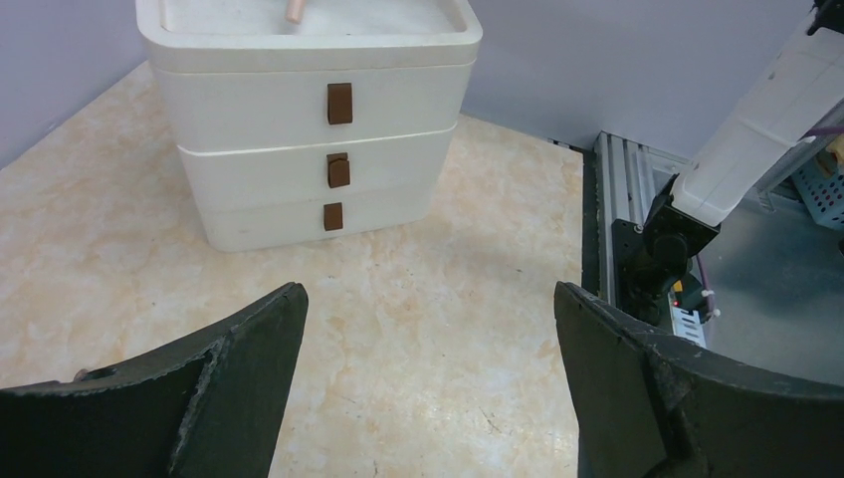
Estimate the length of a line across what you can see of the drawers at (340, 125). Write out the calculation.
Physical size ≈ 25.8 cm
Edges: (172, 125), (455, 125)
Apparent size = 455 - 172 = 283 px
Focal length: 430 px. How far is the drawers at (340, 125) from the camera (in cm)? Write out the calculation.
Distance = focal length * physical size / apparent size = 430 * 25.8 / 283 = 39.2 cm
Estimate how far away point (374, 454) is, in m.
0.395
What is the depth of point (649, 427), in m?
0.085
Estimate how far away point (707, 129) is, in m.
0.731
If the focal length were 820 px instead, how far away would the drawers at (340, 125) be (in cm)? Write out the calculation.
Distance = focal length * physical size / apparent size = 820 * 25.8 / 283 = 74.8 cm
